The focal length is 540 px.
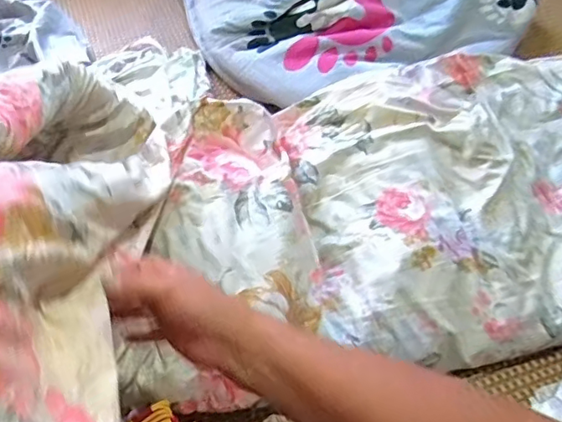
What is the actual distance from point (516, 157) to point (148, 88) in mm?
669

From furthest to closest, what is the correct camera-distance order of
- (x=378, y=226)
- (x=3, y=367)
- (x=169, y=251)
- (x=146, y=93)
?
(x=146, y=93), (x=378, y=226), (x=169, y=251), (x=3, y=367)

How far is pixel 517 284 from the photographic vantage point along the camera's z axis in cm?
79.6

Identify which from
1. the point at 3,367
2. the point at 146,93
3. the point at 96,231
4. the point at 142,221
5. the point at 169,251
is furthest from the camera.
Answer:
the point at 146,93

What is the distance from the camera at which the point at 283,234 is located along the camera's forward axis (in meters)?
0.733

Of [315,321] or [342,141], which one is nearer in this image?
[315,321]

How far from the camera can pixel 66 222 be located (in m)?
0.386

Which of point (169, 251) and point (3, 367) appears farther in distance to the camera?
point (169, 251)

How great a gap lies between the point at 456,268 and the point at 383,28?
1.761 ft

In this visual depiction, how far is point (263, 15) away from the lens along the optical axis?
1.072 meters

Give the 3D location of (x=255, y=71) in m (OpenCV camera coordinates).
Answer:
(-0.053, -0.275, 1.058)

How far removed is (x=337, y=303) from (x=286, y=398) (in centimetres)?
35.6

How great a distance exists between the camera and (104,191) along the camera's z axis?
1.539 feet

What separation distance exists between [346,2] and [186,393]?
809 millimetres

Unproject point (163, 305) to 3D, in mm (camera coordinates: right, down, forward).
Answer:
(-93, 73, 421)

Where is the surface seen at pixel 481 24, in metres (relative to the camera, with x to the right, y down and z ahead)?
(0.398, -0.379, 1.148)

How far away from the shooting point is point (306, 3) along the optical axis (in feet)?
3.446

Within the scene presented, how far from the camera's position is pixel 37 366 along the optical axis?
1.065ft

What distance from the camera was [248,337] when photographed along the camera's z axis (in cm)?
41.0

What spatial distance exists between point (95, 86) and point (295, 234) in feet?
1.092

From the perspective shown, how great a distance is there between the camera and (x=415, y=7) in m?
1.181

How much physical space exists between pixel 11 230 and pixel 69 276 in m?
0.063

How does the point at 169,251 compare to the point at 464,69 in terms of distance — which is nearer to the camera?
the point at 169,251
